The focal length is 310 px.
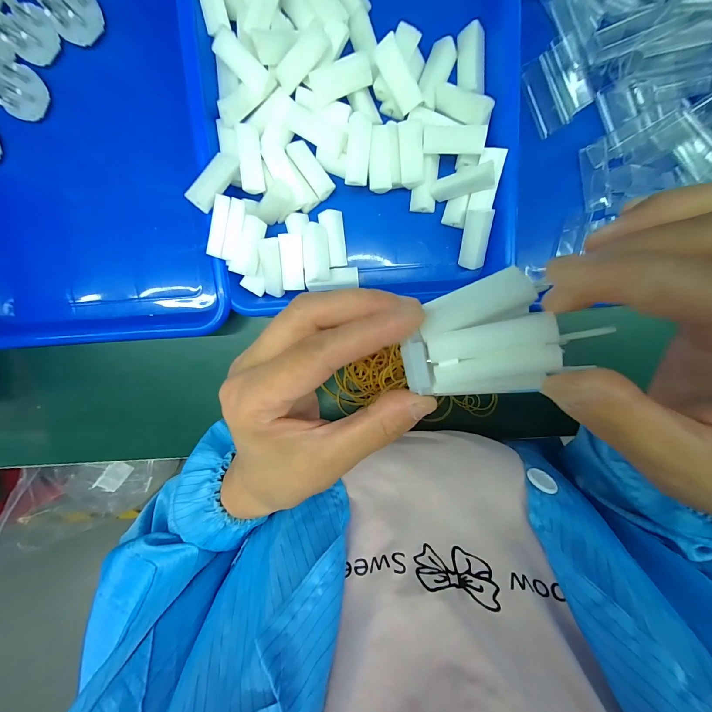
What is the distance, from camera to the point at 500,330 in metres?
0.119

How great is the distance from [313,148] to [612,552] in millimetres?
347

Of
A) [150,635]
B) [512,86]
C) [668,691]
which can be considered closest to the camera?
[668,691]

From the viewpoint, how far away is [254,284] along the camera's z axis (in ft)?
0.889

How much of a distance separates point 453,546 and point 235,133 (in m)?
0.327

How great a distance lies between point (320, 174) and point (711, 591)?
37.9cm

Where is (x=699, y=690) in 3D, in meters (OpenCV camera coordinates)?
(0.135, 0.131, 0.122)

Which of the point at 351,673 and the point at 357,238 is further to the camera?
the point at 357,238

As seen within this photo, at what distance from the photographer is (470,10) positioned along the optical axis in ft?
0.777

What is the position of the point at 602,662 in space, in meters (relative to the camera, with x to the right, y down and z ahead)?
(0.109, 0.135, 0.138)

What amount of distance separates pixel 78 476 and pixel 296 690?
106.1 cm

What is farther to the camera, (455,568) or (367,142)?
(367,142)

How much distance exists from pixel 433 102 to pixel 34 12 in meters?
0.312

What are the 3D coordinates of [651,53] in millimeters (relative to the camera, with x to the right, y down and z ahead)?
(224, -229, 236)

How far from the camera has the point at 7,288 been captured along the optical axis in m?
0.300

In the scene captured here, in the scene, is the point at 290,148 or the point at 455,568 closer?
the point at 455,568

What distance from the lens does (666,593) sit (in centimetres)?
19.2

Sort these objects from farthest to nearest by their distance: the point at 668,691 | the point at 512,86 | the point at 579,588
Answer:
the point at 512,86 → the point at 579,588 → the point at 668,691

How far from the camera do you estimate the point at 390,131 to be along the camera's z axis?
247mm

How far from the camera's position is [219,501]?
0.194 meters

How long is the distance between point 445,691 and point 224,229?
297 mm

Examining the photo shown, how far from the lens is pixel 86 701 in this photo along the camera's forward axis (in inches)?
6.28

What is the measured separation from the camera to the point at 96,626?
22.1 cm
